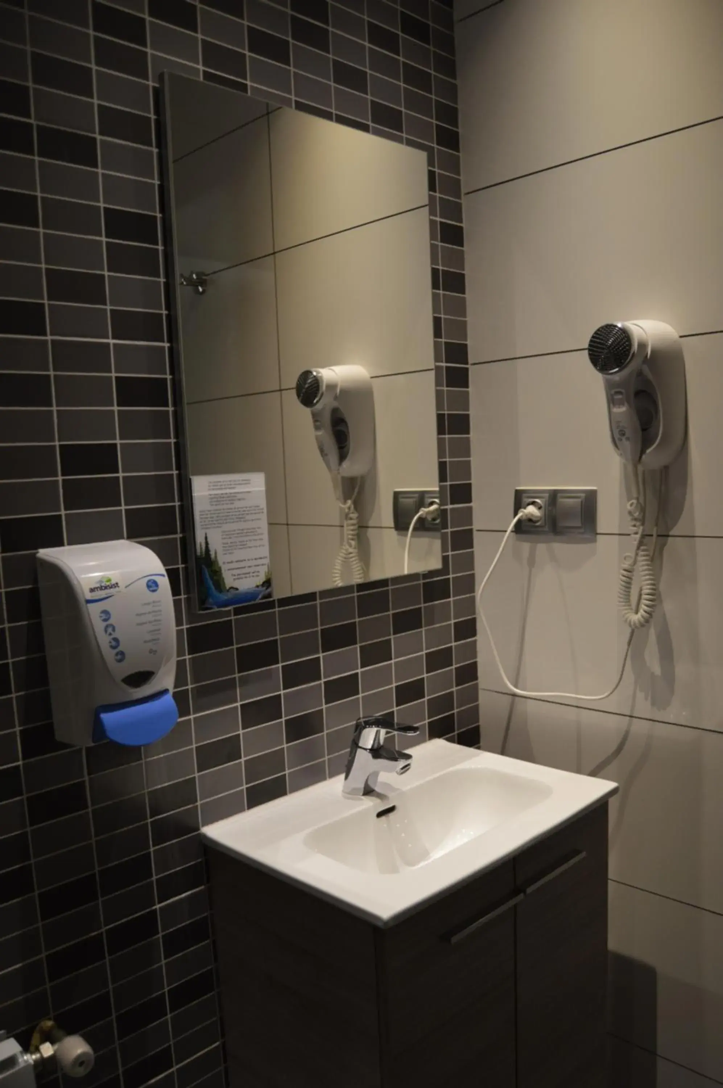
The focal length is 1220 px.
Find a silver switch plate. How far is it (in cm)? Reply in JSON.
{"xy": [559, 511], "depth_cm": 194.1}
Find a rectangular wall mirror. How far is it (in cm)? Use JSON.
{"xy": [297, 343], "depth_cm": 178.2}
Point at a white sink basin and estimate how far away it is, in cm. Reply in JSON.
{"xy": [407, 829], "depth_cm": 179.4}
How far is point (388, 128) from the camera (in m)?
1.906
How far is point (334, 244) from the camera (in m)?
1.827
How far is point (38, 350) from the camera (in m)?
1.500
